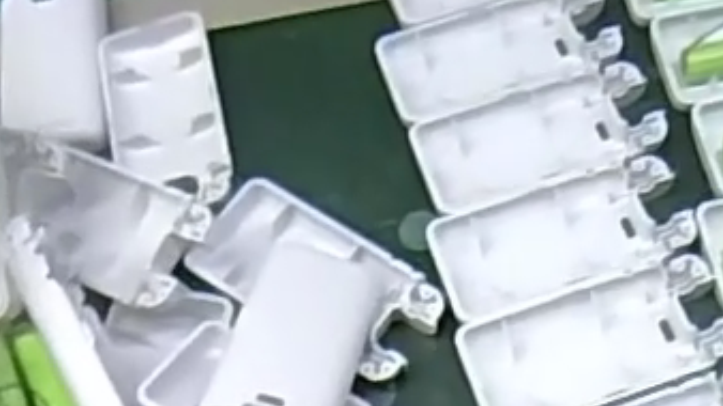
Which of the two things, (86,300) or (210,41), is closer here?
(86,300)

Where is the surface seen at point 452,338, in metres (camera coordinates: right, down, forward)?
(0.033, 0.049, 0.427)

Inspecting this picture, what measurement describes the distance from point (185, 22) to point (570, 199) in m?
0.178

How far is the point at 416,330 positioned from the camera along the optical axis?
444mm

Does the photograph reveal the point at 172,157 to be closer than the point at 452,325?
No

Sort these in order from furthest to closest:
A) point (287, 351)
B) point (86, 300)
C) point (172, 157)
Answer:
point (172, 157) → point (86, 300) → point (287, 351)

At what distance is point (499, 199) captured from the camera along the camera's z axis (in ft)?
1.480

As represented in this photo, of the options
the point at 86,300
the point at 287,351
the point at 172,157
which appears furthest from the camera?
the point at 172,157

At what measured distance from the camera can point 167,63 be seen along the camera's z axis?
51.2 centimetres

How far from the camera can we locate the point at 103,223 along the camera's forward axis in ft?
1.523

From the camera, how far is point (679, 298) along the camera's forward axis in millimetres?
422

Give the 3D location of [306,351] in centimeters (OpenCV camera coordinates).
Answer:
(-1.8, 5.0, 40.2)

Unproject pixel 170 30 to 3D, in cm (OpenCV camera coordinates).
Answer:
(-7.9, -7.1, 51.2)

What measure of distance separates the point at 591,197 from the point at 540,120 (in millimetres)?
42

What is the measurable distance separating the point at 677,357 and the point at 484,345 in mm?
70

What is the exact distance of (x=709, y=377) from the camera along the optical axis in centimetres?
40.4

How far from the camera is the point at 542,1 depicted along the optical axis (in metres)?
0.501

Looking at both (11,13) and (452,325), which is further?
(11,13)

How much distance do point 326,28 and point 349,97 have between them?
3.7 cm

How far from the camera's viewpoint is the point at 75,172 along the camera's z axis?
1.572 ft

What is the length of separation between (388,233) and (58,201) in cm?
12.8

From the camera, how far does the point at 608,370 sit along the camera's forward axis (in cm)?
42.2

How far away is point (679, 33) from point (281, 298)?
0.652 feet
